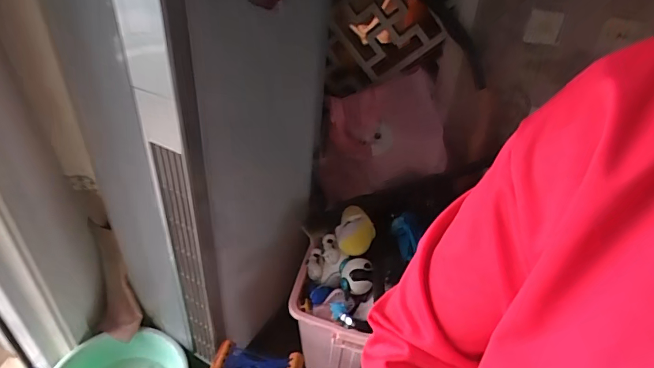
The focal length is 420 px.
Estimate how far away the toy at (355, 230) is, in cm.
107.4
